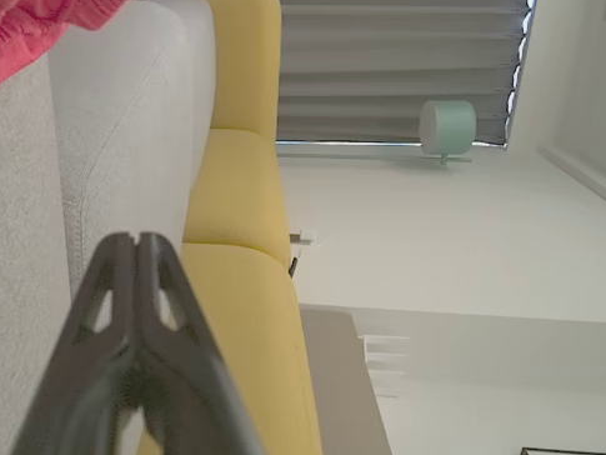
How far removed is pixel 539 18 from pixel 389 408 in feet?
8.50

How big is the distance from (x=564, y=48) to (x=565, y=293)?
6.440 ft

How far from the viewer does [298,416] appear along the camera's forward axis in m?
1.22

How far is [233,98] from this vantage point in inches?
113.93

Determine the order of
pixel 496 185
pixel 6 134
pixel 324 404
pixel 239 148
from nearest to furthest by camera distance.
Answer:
pixel 6 134, pixel 324 404, pixel 239 148, pixel 496 185

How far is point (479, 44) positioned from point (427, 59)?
0.29m

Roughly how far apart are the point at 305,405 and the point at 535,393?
131.6 centimetres

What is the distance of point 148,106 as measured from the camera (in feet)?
2.99

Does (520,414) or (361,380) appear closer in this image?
(361,380)

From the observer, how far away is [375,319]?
2.21m

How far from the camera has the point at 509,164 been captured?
12.500ft

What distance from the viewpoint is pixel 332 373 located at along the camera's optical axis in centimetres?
186.8

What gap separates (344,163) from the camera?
3.67 metres

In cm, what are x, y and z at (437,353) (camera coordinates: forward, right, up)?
(227.7, 43.6, -42.5)

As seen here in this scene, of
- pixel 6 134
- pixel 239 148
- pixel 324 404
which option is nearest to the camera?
pixel 6 134

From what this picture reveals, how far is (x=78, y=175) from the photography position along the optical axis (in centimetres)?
60.9

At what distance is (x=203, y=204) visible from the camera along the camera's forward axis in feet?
6.70

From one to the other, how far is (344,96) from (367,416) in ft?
8.29

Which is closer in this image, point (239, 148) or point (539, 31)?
point (239, 148)

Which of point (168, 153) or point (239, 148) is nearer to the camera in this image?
point (168, 153)

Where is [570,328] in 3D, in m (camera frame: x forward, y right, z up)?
(2.276, 0.838, -0.325)

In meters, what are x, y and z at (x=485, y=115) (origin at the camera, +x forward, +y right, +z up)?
(4.059, 1.057, 0.675)

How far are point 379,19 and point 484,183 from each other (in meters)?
1.10
